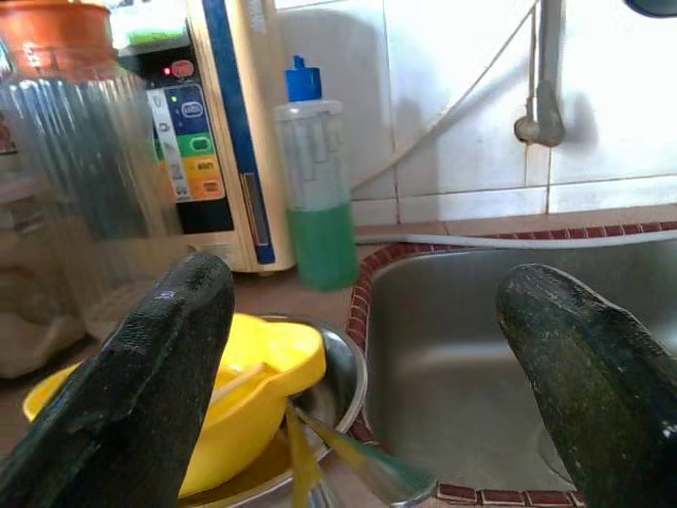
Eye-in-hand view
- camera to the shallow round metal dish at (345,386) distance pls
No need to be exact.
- About 9 inches
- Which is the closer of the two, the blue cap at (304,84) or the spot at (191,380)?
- The spot at (191,380)
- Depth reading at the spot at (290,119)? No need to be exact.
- About 14 inches
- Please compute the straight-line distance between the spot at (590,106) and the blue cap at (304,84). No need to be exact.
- About 14 inches
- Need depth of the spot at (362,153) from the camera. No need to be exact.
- About 21 inches
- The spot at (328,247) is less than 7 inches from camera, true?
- No
